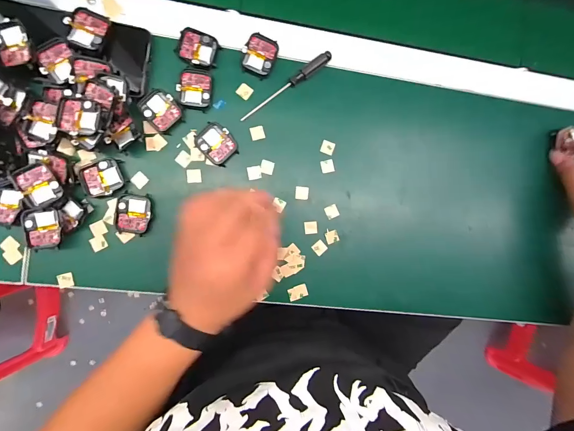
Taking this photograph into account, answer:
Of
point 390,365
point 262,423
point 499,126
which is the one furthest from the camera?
point 390,365

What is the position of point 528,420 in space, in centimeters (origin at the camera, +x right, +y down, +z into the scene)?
(59.2, 50.3, 74.3)

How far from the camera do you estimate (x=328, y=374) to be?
1.067 feet

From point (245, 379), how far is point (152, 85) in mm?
336

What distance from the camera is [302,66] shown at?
36.1cm

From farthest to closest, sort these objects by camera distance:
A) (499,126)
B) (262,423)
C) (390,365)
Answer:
(390,365)
(499,126)
(262,423)

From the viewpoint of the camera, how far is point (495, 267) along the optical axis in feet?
1.46

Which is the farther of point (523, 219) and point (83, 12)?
point (523, 219)

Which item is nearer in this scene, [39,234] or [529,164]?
[39,234]

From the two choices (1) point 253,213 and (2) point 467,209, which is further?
(2) point 467,209

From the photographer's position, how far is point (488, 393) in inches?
31.86

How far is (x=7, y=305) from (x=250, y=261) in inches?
44.49

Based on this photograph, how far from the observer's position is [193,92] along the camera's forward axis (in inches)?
13.73

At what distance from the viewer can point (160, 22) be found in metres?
0.34

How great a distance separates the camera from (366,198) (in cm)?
39.1

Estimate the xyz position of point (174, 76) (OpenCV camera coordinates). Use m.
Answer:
(-0.128, -0.158, 0.344)

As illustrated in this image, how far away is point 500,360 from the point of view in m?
1.16

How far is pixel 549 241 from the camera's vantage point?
17.03 inches

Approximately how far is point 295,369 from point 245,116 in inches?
11.49

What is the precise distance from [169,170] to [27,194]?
0.460 ft

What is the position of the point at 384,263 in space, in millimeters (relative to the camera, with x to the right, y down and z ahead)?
(129, 64, 402)

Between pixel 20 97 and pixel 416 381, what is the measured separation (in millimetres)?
1087

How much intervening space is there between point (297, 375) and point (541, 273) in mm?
386
